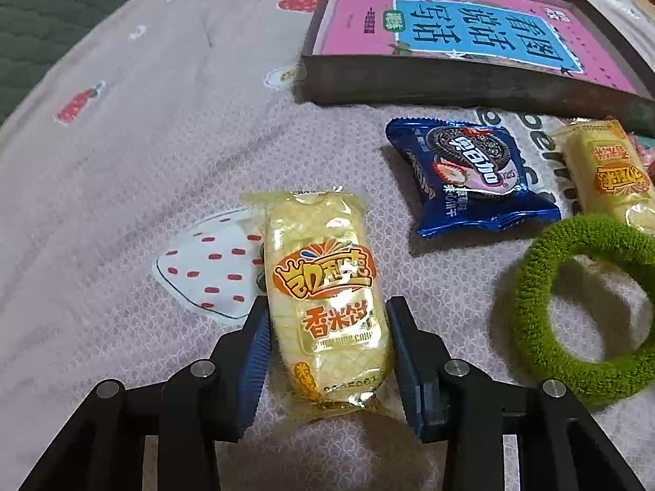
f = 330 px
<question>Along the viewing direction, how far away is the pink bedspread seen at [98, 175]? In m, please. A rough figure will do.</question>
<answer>About 0.18 metres.</answer>
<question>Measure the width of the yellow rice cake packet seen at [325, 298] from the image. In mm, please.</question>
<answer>About 38 millimetres.</answer>
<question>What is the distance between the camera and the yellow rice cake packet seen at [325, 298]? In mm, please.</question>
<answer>About 108 millimetres.</answer>
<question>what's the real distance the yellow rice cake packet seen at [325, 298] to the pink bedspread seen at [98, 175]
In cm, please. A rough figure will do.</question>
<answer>About 18 centimetres.</answer>
